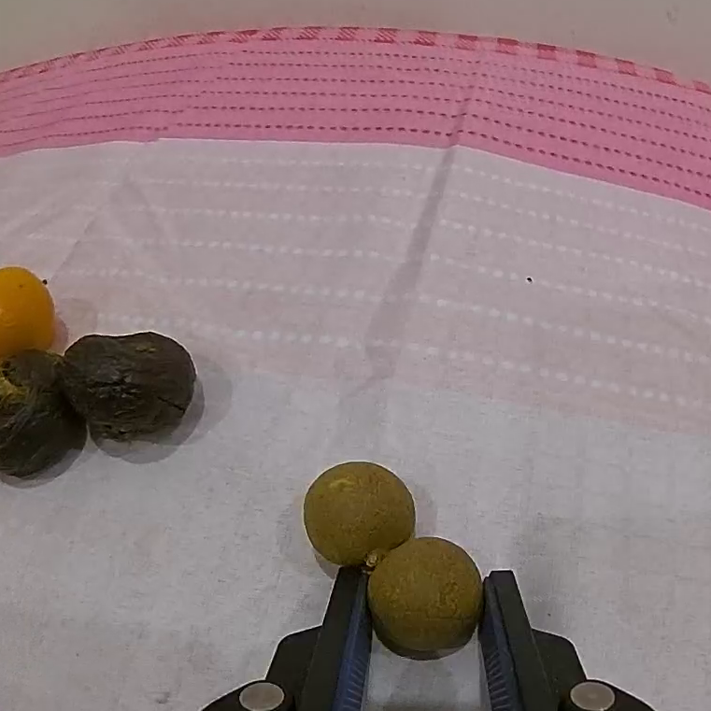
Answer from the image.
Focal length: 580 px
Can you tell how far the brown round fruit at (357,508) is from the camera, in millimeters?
119mm
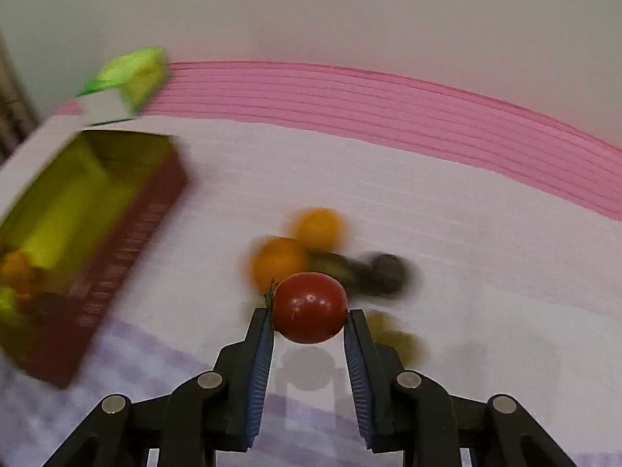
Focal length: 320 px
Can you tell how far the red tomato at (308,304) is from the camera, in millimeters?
110mm
